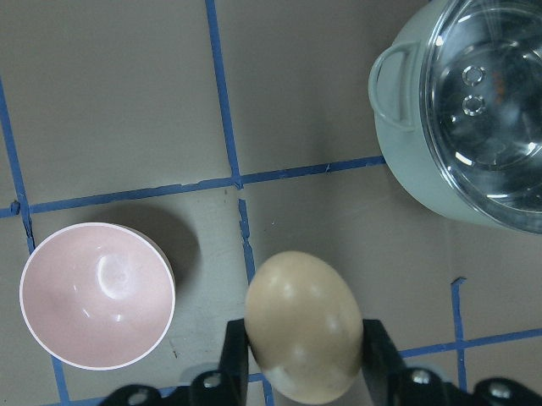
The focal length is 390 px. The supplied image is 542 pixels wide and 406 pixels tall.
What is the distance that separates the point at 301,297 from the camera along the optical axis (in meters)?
0.139

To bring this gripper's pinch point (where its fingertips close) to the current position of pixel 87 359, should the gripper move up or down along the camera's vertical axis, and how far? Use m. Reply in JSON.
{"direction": "down", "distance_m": 0.104}

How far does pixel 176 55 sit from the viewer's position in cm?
42.7

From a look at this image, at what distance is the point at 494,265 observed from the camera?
18.55 inches

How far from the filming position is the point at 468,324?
0.478 m

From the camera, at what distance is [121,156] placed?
1.433ft

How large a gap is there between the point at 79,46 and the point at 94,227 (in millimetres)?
198

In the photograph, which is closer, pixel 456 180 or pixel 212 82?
pixel 456 180

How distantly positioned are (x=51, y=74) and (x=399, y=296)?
46.8 cm

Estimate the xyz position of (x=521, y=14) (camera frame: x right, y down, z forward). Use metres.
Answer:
(0.231, -0.176, 0.364)

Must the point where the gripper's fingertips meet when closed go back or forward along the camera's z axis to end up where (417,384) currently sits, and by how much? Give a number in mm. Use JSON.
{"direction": "back", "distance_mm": 52}

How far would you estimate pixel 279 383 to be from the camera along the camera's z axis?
0.141 metres

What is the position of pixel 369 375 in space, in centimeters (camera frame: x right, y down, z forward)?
(3.5, 6.5, 14.6)

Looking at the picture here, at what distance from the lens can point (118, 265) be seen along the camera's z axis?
44.1 cm

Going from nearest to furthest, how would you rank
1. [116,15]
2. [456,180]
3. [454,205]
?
[456,180] < [454,205] < [116,15]

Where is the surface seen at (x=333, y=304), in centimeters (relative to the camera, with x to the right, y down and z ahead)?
(2.1, 3.6, 13.9)

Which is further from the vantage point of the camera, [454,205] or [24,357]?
[24,357]

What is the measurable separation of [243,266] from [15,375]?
0.982 ft

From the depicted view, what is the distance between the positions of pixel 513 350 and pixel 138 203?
1.606 ft

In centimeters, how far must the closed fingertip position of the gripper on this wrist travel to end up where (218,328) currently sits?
32.7

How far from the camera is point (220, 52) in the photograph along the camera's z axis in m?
0.430

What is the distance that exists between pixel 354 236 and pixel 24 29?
0.428 metres

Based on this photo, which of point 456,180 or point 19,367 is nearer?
point 456,180

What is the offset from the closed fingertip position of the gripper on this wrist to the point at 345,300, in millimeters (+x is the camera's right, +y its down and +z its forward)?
(14, -22, -17)

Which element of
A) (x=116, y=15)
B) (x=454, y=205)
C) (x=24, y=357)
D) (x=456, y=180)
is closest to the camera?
(x=456, y=180)

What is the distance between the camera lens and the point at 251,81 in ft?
1.426

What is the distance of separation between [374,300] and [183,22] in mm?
385
